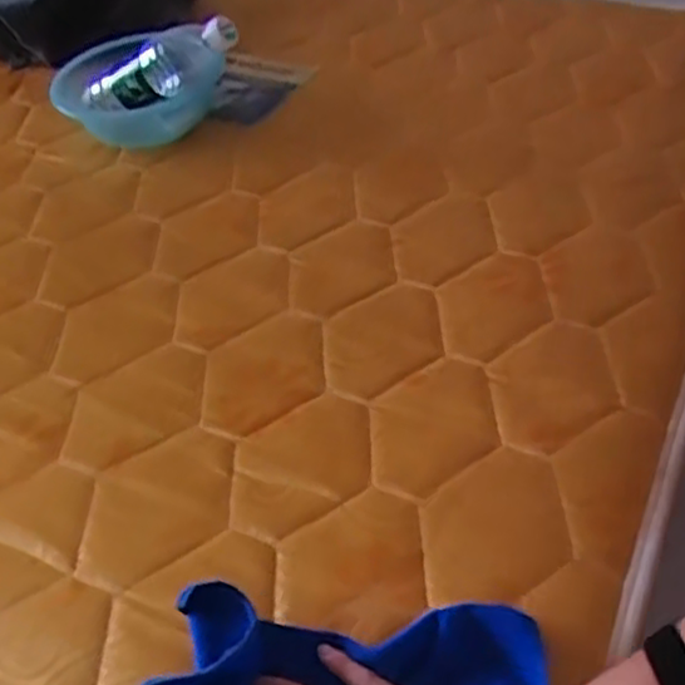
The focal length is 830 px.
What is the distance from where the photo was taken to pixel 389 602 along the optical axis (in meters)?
0.55

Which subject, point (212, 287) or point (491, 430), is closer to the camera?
point (491, 430)

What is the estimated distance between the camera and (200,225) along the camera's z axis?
90.1 cm

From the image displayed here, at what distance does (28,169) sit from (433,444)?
661 millimetres

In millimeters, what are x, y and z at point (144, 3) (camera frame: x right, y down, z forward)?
(-279, -481, 1212)

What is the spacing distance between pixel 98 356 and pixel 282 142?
376 millimetres

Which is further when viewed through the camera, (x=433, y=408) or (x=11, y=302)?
(x=11, y=302)

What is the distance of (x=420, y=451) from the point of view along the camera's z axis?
2.089 feet

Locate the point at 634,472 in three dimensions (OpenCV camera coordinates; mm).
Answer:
(225, 100, 625)

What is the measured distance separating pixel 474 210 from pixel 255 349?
10.96 inches

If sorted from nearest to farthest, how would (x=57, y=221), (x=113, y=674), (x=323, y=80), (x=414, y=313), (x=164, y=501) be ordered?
(x=113, y=674), (x=164, y=501), (x=414, y=313), (x=57, y=221), (x=323, y=80)

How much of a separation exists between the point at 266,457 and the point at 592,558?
0.25 metres

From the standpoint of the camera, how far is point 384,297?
770 millimetres

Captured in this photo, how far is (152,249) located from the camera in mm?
868

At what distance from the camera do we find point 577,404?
65.4cm

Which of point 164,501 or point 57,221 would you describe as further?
point 57,221

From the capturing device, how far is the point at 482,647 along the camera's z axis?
0.50 meters

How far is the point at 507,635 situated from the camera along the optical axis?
0.51m

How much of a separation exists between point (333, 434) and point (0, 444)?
0.870 ft

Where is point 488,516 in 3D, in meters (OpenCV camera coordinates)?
(0.105, 0.125, 0.586)

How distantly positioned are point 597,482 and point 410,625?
0.633 ft

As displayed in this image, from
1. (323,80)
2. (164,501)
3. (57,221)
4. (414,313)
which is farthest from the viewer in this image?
(323,80)

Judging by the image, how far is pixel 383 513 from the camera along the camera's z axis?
604 millimetres
